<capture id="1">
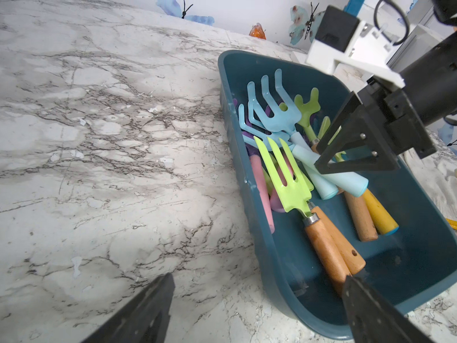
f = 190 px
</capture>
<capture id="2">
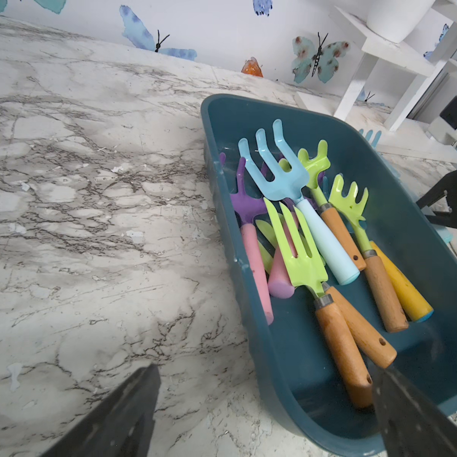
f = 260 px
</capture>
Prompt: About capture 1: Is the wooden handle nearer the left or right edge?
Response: Right.

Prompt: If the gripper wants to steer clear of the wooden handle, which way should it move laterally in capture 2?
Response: Left.

